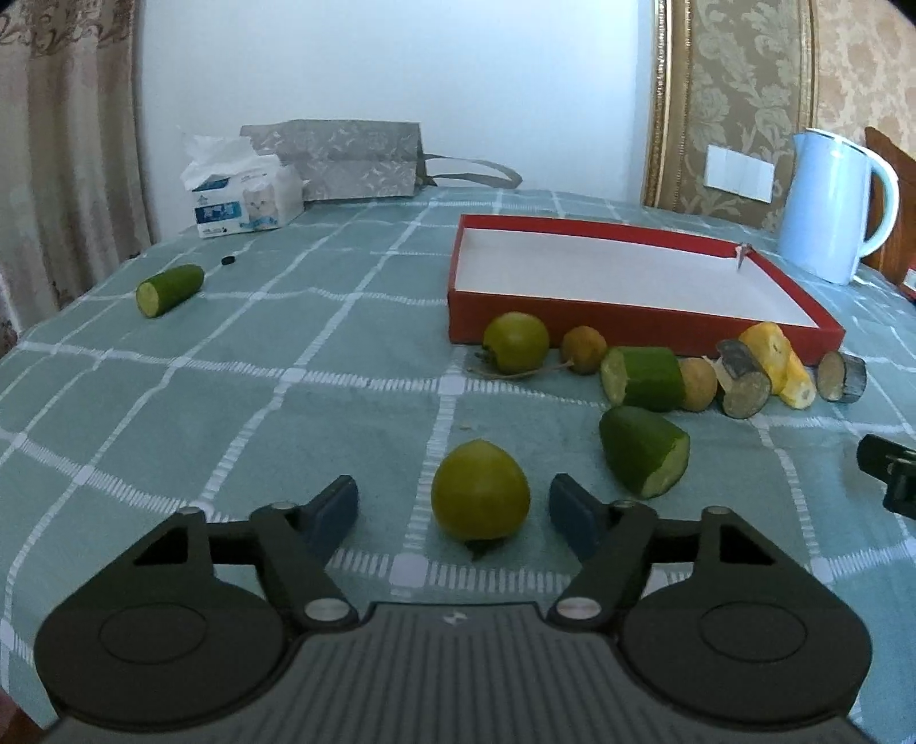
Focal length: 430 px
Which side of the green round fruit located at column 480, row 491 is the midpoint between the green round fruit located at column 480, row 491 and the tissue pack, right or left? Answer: left
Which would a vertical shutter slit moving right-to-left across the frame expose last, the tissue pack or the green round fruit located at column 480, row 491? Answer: the tissue pack
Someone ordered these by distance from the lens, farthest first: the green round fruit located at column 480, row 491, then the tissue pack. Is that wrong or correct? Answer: wrong
